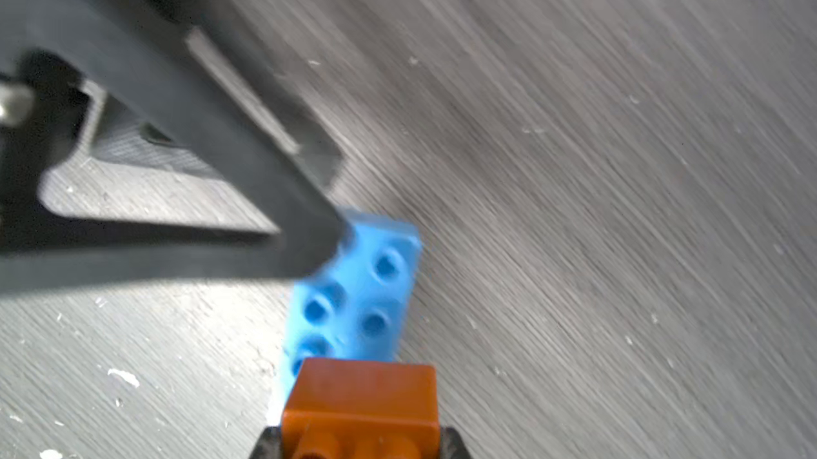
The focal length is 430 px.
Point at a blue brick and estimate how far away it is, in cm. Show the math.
Location: (347, 305)
Edge pixels: (291, 300), (401, 327)
Size in the image = sqrt((401 - 291)^2 + (327 - 300)^2) = 113 px
Real size ≈ 3.2 cm
Distance = focal length * real size / size in the image = 430 * 3.2 / 113 = 12.2 cm
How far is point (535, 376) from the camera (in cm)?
20.2
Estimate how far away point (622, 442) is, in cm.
20.3
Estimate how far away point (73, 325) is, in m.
0.210
